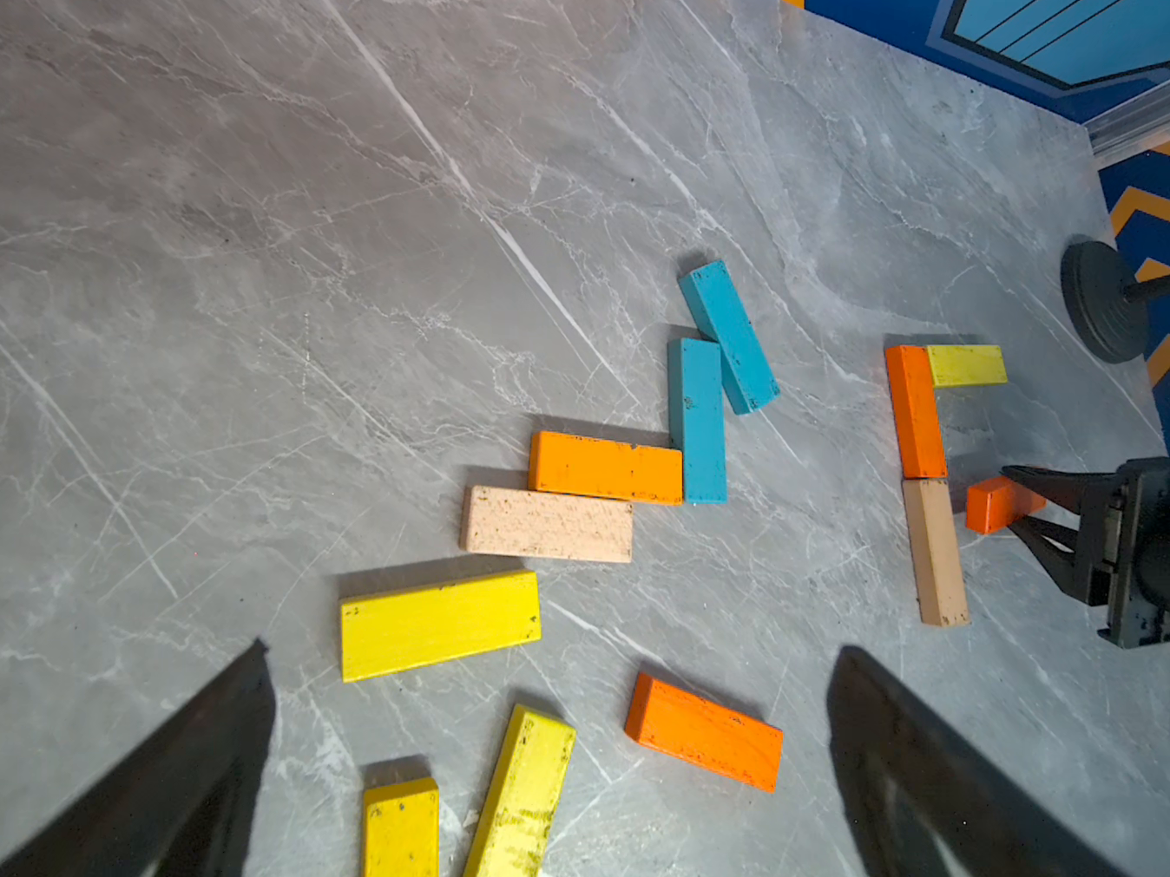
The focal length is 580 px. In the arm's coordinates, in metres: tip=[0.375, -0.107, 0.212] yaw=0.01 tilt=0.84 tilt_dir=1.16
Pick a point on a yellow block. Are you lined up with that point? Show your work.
Yellow block: pixel (444, 622)
Spot straight below the gripper: (383, 586)
Offset right in the picture ≈ 0.025 m
Offset up in the picture ≈ -0.014 m
Picture right, in the arm's axes = (cos(yaw), sin(yaw)) = (cos(0.01), sin(0.01)) = (1.000, 0.010)
Picture up, in the arm's axes = (-sin(yaw), cos(yaw)) = (-0.010, 1.000)
Move = offset right · picture right + offset up · picture up = 0.025 · (1.000, 0.010) + (-0.014) · (-0.010, 1.000) = (0.025, -0.014) m
Goal = tip + move = (0.375, -0.107) + (0.025, -0.014) = (0.400, -0.121) m
Distance to move = √(0.025² + (-0.014)²) = 0.029 m
Lined up (within 0.02 m)? 0.029 ≥ 0.02, so no
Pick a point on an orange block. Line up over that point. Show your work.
Orange block: pixel (675, 723)
Spot straight below the gripper: (383, 586)
Offset right in the picture ≈ 0.144 m
Offset up in the picture ≈ -0.064 m
Picture right, in the arm's axes = (cos(yaw), sin(yaw)) = (cos(0.01), sin(0.01)) = (1.000, 0.010)
Picture up, in the arm's axes = (-sin(yaw), cos(yaw)) = (-0.010, 1.000)
Move = offset right · picture right + offset up · picture up = 0.144 · (1.000, 0.010) + (-0.064) · (-0.010, 1.000) = (0.145, -0.063) m
Goal = tip + move = (0.375, -0.107) + (0.145, -0.063) = (0.520, -0.170) m
Distance to move = √(0.145² + (-0.063)²) = 0.158 m
Lined up before the move (within 0.02 m)? 0.158 ≥ 0.02, so no
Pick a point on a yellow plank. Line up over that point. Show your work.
Yellow plank: pixel (397, 809)
Spot straight below the gripper: (383, 586)
Offset right in the picture ≈ 0.010 m
Offset up in the picture ≈ -0.079 m
Picture right, in the arm's axes = (cos(yaw), sin(yaw)) = (cos(0.01), sin(0.01)) = (1.000, 0.010)
Picture up, in the arm's axes = (-sin(yaw), cos(yaw)) = (-0.010, 1.000)
Move = offset right · picture right + offset up · picture up = 0.010 · (1.000, 0.010) + (-0.079) · (-0.010, 1.000) = (0.011, -0.079) m
Goal = tip + move = (0.375, -0.107) + (0.011, -0.079) = (0.386, -0.186) m
Distance to move = √(0.011² + (-0.079)²) = 0.080 m
Lined up before the move (within 0.02 m)? 0.080 ≥ 0.02, so no
